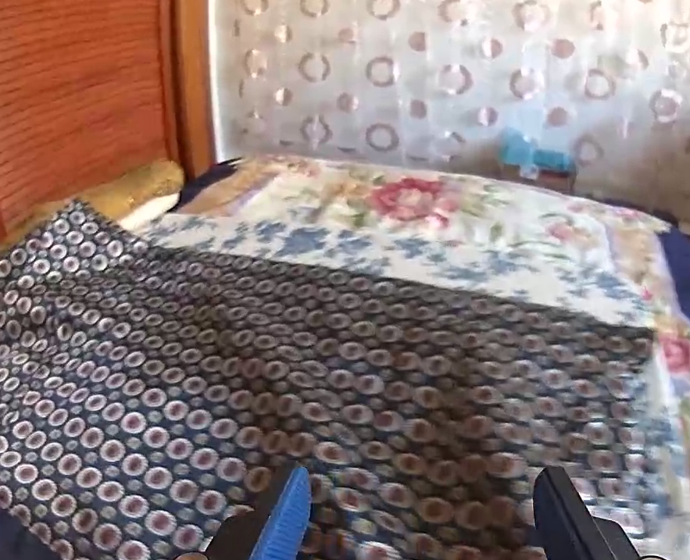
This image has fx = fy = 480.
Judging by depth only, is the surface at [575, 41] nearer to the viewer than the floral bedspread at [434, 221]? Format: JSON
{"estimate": false}
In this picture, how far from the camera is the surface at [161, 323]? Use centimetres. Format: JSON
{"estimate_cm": 35.2}
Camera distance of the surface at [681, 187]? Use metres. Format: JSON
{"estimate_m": 1.738}
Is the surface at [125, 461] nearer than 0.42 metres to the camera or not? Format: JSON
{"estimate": true}
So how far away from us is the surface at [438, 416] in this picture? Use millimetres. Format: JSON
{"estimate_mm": 249}
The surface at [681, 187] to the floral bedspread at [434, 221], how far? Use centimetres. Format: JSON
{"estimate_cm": 141.9}
